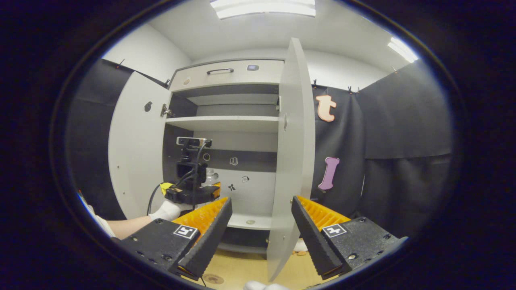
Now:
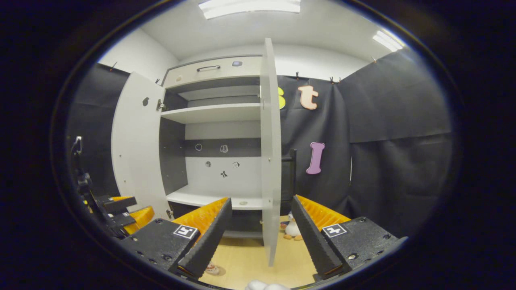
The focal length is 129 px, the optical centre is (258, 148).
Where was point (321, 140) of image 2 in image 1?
[337, 155]
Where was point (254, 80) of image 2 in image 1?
[271, 88]
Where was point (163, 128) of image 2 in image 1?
[168, 136]
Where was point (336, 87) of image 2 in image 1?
[354, 97]
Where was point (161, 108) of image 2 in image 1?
[166, 114]
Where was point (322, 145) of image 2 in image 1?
[337, 160]
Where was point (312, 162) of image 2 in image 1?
[325, 177]
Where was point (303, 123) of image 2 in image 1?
[319, 136]
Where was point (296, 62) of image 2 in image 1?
[314, 69]
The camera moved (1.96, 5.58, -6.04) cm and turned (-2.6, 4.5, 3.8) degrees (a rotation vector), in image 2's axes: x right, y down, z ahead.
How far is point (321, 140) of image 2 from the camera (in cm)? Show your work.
Same point in image 1: (337, 155)
Lens distortion: too large to triangulate
Depth ≈ 102.7 cm
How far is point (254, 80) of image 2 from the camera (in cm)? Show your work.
Same point in image 1: (271, 88)
Lens distortion: too large to triangulate
Depth ≈ 51.1 cm
